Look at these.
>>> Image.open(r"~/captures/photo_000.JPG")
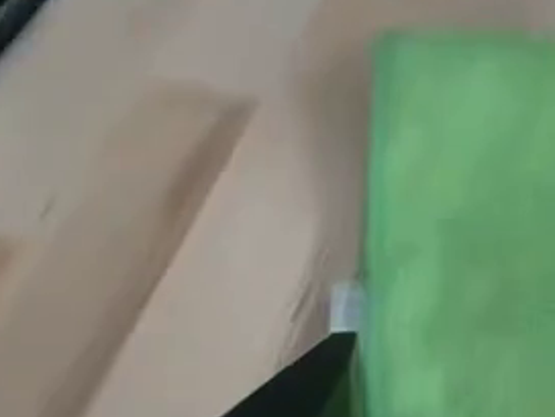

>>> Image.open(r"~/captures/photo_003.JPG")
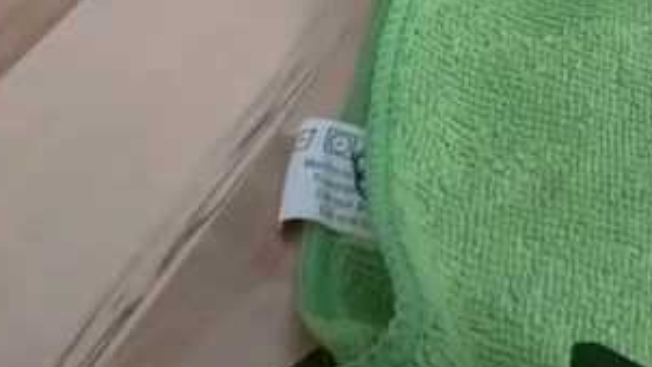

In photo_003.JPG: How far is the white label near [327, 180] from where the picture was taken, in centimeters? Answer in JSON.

{"answer_cm": 12.0}

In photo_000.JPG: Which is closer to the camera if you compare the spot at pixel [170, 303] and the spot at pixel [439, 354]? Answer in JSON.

{"answer": "spot at pixel [439, 354]"}

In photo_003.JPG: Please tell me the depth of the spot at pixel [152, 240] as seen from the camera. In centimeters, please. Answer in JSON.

{"answer_cm": 11.5}

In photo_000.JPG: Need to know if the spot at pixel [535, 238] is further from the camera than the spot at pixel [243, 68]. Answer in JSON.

{"answer": false}

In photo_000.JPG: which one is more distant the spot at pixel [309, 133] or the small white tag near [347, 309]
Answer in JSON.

{"answer": "spot at pixel [309, 133]"}

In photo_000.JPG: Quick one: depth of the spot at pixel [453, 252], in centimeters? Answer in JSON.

{"answer_cm": 17.9}

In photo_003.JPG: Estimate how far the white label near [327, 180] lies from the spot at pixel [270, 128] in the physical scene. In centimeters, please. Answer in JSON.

{"answer_cm": 1.5}

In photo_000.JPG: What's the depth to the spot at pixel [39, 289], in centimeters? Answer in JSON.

{"answer_cm": 19.9}

